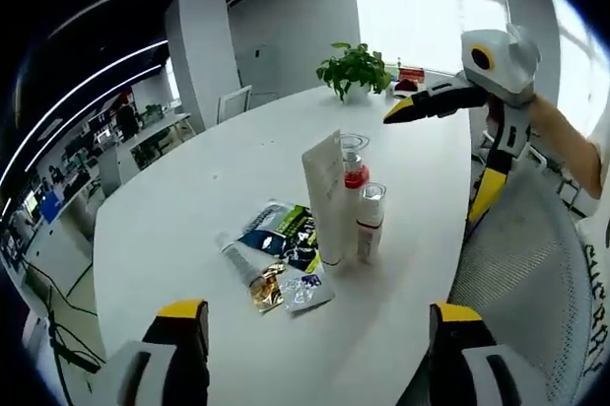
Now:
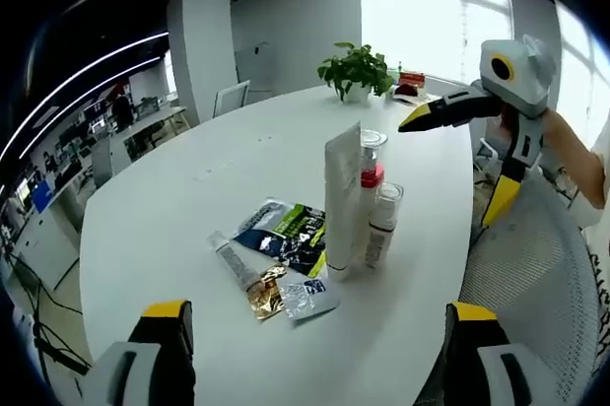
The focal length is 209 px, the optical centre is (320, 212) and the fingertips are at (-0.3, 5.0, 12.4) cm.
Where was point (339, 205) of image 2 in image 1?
[324, 207]
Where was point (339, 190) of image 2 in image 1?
[322, 194]
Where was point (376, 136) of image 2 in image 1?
[358, 140]
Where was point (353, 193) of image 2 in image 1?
[336, 195]
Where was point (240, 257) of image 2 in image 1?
[244, 256]
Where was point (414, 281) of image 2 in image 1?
[406, 273]
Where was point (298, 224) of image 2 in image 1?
[297, 223]
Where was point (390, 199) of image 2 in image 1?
[373, 198]
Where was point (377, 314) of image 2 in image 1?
[372, 305]
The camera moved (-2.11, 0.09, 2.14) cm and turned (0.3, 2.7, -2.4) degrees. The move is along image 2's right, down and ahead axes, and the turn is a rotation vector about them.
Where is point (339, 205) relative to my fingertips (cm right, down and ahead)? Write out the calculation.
Match in image 1: (324, 207)
Lens distortion: small
Corrected for the turn = (324, 207) rotated by (-0.3, -2.7, 2.4) degrees = (314, 208)
Parallax in x = 314 − 339 = -25 px
Pixels from centre = 314 − 320 = -6 px
Depth = (focal length × move right − pixels from centre × move ahead) ÷ parallax = (209 × (-2.11) − (-6) × 2.14) ÷ (-25) = (-440.99 − (-12.84)) ÷ (-25) = -428.15 ÷ (-25) = 17.1 cm
Right of the camera = (x − centre x) × depth ÷ focal length = (339 − 320) × 17.1 ÷ 209 = 1.6 cm
Down from the camera = (y − centre y) × depth ÷ focal length = (205 − 212) × 17.1 ÷ 209 = -0.6 cm
Offset = (right, down, depth) − fingertips = (1.6, -0.6, 17.1) − (-0.3, 5.0, 12.4) = (1.9, -5.6, 4.7) cm
Between the fingers? no
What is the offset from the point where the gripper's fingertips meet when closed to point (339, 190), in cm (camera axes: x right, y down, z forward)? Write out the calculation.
Match in image 1: (322, 194)
Lens distortion: small
Corrected for the turn = (322, 194) rotated by (-0.3, -2.7, 2.4) degrees = (313, 195)
Parallax in x = 313 − 339 = -26 px
Pixels from centre = 313 − 320 = -7 px
Depth = (focal length × move right − pixels from centre × move ahead) ÷ parallax = (209 × (-2.11) − (-7) × 2.14) ÷ (-26) = (-440.99 − (-14.98)) ÷ (-26) = -426.01 ÷ (-26) = 16.4 cm
Right of the camera = (x − centre x) × depth ÷ focal length = (339 − 320) × 16.4 ÷ 209 = 1.5 cm
Down from the camera = (y − centre y) × depth ÷ focal length = (190 − 212) × 16.4 ÷ 209 = -1.7 cm
Offset = (right, down, depth) − fingertips = (1.5, -1.7, 16.4) − (-0.3, 5.0, 12.4) = (1.8, -6.7, 4.0) cm
Between the fingers? no
